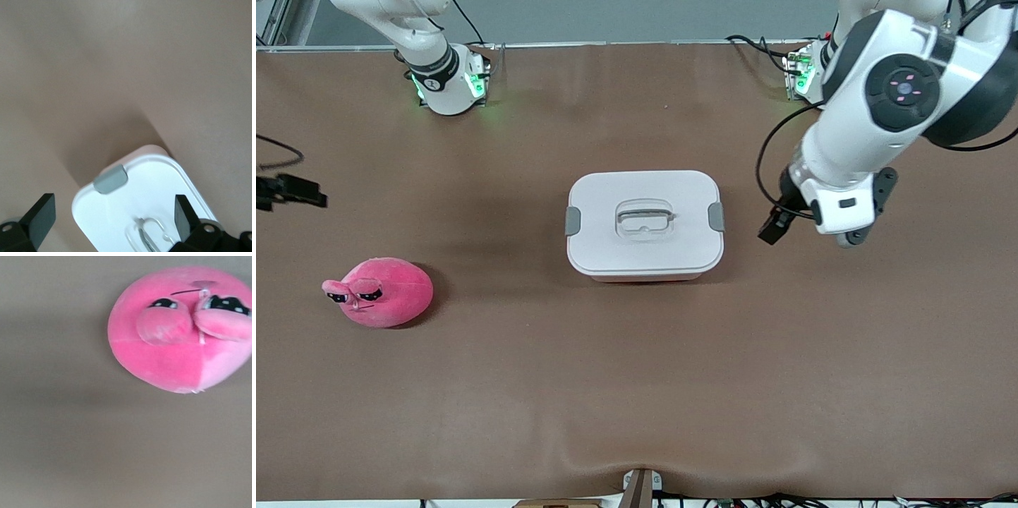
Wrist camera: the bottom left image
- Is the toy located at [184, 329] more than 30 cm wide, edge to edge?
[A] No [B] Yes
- [A]
